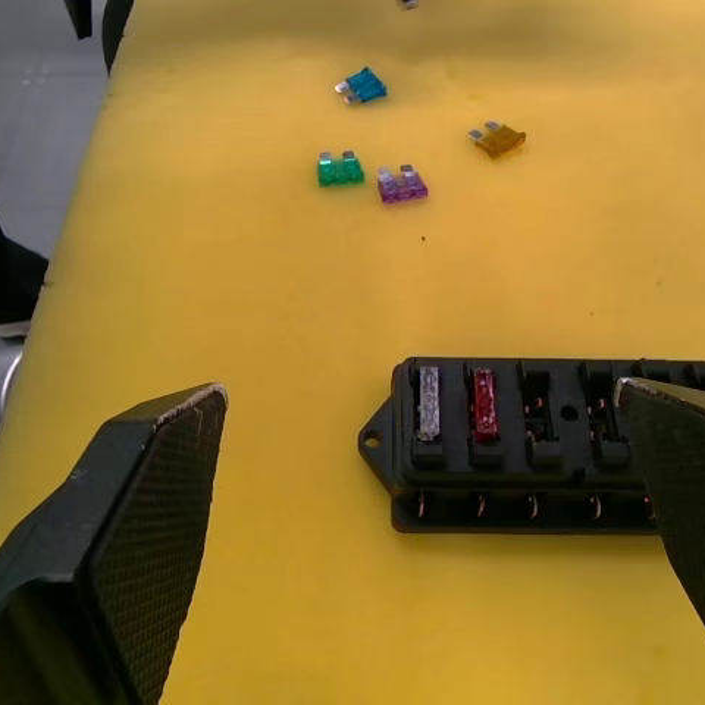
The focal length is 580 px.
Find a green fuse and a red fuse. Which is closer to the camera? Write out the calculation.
Green fuse: at (334, 172), depth ≈ 25.1 cm
Red fuse: at (483, 381), depth ≈ 17.4 cm
Comparison: 17.4 < 25.1
Closer: red fuse
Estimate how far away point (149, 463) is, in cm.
7.0
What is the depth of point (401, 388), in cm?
17.9
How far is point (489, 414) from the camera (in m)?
0.17
